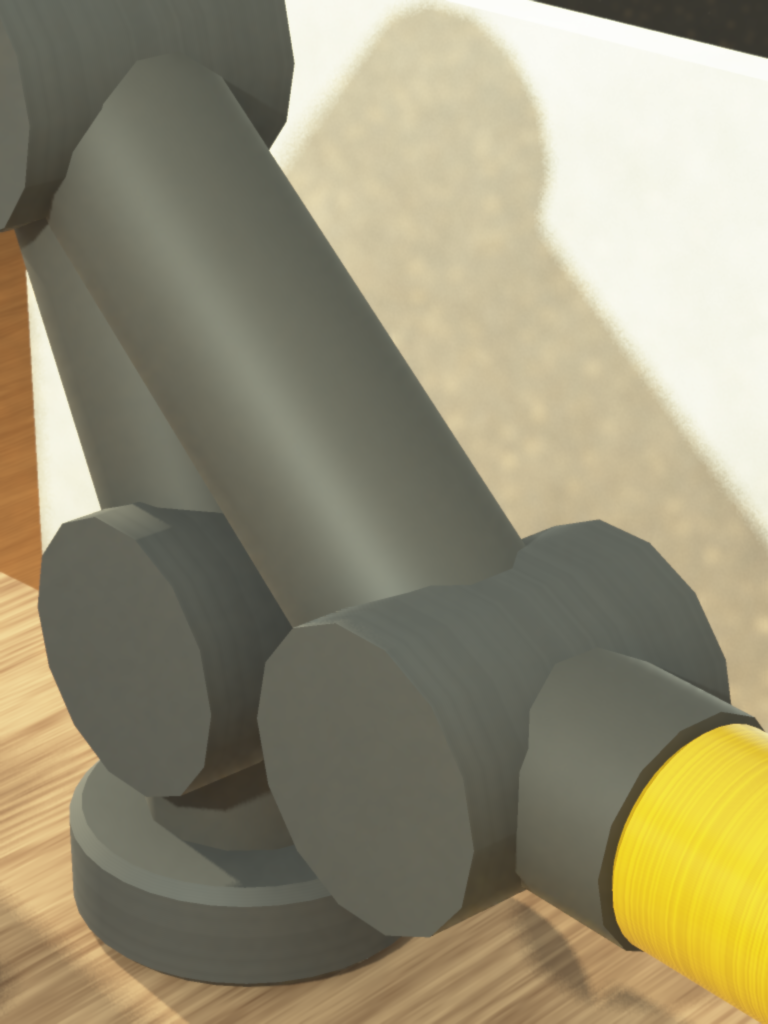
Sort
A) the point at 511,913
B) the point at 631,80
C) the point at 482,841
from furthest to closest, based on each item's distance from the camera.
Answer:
the point at 631,80, the point at 511,913, the point at 482,841

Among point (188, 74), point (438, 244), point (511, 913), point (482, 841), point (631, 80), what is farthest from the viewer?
point (438, 244)

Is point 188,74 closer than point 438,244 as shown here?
Yes

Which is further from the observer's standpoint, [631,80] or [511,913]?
[631,80]

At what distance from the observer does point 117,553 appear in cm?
77.3

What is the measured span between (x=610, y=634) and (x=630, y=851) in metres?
0.069

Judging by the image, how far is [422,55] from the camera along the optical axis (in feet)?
3.235

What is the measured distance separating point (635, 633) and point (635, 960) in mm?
159

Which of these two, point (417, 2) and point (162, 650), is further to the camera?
point (417, 2)

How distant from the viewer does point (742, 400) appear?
934 millimetres

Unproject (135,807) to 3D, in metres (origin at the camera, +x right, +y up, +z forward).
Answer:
(-0.076, -0.090, 0.835)

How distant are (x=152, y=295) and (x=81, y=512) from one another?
1.589 feet

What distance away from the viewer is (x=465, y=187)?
39.07 inches

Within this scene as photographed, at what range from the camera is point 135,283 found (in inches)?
29.51

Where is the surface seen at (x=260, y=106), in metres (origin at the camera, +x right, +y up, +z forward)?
(-0.036, 0.118, 0.799)

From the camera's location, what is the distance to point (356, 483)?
0.715 metres

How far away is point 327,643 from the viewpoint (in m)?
0.691

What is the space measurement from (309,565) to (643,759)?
4.41 inches

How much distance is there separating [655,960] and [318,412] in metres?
0.215

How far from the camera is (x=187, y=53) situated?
774 millimetres

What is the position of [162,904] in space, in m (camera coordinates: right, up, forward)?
(-0.065, -0.115, 0.800)

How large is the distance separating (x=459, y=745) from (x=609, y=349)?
0.330m

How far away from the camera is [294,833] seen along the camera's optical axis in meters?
0.729
